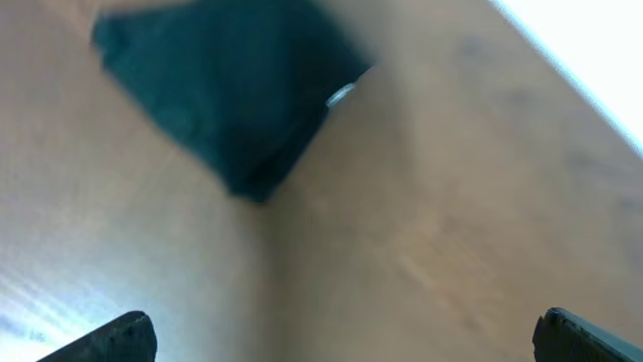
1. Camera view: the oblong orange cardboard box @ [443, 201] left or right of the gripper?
can't see any oblong orange cardboard box
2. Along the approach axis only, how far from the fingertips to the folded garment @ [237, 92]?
around 24.6 centimetres
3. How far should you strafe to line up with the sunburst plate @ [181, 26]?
no sunburst plate in view
